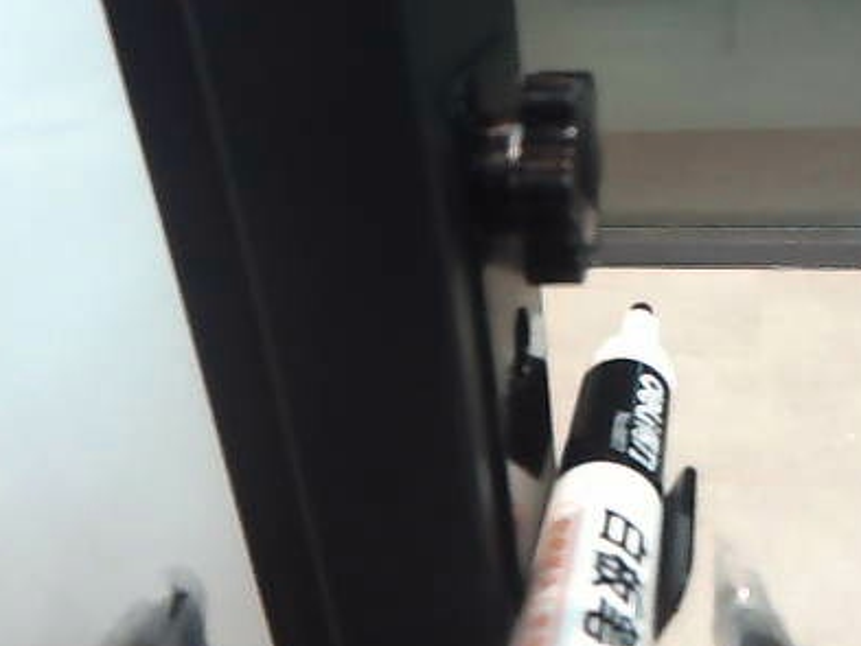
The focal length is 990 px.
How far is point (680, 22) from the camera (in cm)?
170.4
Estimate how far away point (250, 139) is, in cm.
8.8
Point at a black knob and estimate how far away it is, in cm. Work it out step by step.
Position in the image: (542, 167)
Opposite edges: (540, 73), (540, 283)
Size in pixels = 283 − 73 = 210 px
True size ≈ 2.2 cm
Distance from the camera = focal length × true size / size in pixels = 990 × 2.2 / 210 = 10.4 cm
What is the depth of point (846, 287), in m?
1.78
